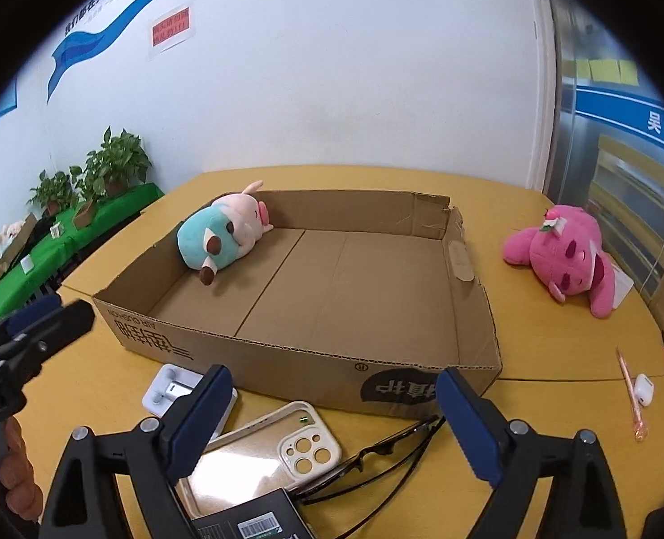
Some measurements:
What's the depth of the point at (x=403, y=228) in this frame (millimetres)? A rough figure will do.
Its depth is about 481 mm.

Is the point at (x=280, y=236) nearer the camera than the point at (x=232, y=369), or is it the reverse?
The closer one is the point at (x=232, y=369).

what depth is the point at (x=243, y=65) at
Report lengths in millimetres. A rough figure will do.
The point at (x=243, y=65) sits about 785 mm away.

Is the point at (x=298, y=106) or is the point at (x=164, y=170) the farther one from the camera?
The point at (x=164, y=170), it's more distant.

In this picture, how far from the camera is the point at (x=220, y=171) (millimetres)? A rough figure will do.
It's roughly 1045 mm from the lens.

